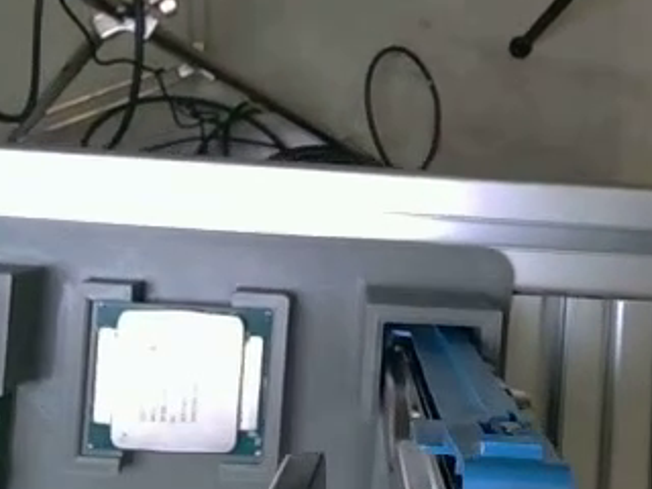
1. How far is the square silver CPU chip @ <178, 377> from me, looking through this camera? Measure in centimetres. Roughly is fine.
Approx. 25 cm
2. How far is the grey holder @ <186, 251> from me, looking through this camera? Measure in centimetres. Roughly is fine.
Approx. 27 cm
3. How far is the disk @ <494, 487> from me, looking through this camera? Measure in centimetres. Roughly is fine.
Approx. 11 cm
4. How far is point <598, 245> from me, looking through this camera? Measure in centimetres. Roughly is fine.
Approx. 26 cm
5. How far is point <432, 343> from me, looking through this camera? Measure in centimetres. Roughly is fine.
Approx. 22 cm
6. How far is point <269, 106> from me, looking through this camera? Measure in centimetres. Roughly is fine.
Approx. 99 cm
